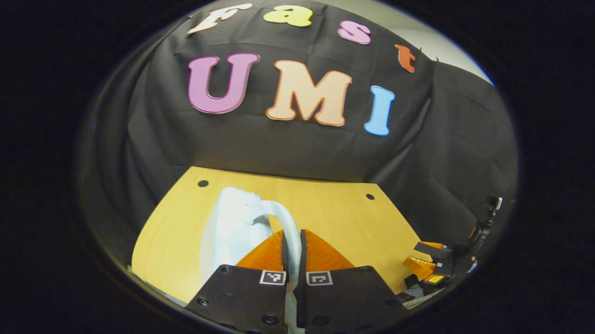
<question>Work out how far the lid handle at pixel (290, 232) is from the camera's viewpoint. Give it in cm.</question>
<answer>It's 12.2 centimetres away.</answer>
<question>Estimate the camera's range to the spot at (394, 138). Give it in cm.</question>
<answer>Looks like 66.0 centimetres.</answer>
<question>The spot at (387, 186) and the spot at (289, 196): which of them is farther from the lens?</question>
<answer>Farther: the spot at (387, 186)</answer>
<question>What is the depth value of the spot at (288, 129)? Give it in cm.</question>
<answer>Approximately 57.4 centimetres.</answer>
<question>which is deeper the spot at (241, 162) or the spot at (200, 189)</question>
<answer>The spot at (241, 162), I'd say.</answer>
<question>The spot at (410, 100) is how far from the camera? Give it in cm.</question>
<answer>It's about 53.1 centimetres away.</answer>
